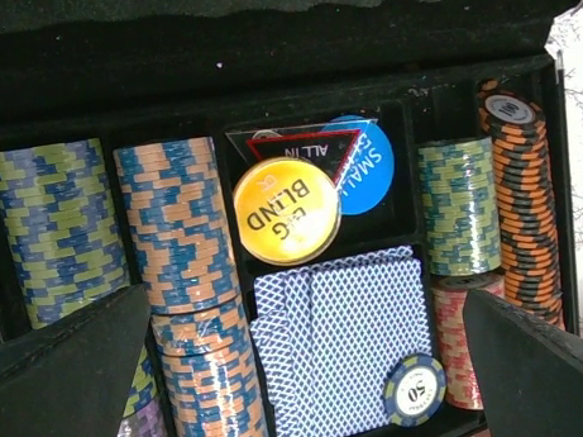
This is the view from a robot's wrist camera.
Looking at the image, how far left or right of the fingertips is the poker chip @ (414, 389)?
Answer: Right by 5.7 centimetres.
If the end effector travels 9.5 centimetres straight along where it's pointed, does it stop short of the poker chip @ (414, 389)?
Answer: No.
